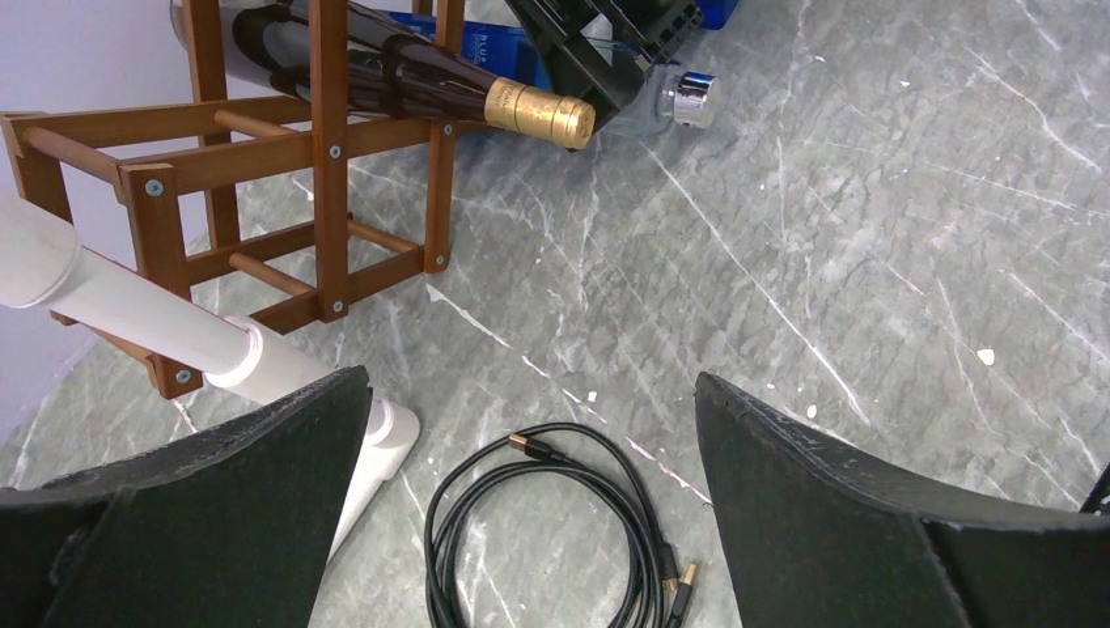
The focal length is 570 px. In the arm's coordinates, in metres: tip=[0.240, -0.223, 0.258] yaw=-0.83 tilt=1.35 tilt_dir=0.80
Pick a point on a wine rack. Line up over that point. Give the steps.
Wine rack: pixel (327, 170)
Where the gripper would land: (648, 507)
Error right in the picture ≈ -0.162 m
Error up in the picture ≈ 0.180 m
Picture right, in the arm's axes = (cos(yaw), sin(yaw)) = (cos(-0.83), sin(-0.83)) = (0.675, -0.738)
Picture up, in the arm's axes = (-sin(yaw), cos(yaw)) = (0.738, 0.675)
Move = error right × picture right + error up × picture up = -0.162 × (0.675, -0.738) + 0.180 × (0.738, 0.675) = (0.023, 0.241) m
Target = tip + move = (0.240, -0.223) + (0.023, 0.241) = (0.263, 0.018) m
Length of the move = √(0.023² + 0.241²) = 0.242 m
Already lined up (within 0.02 m)? 0.242 ≥ 0.02, so no
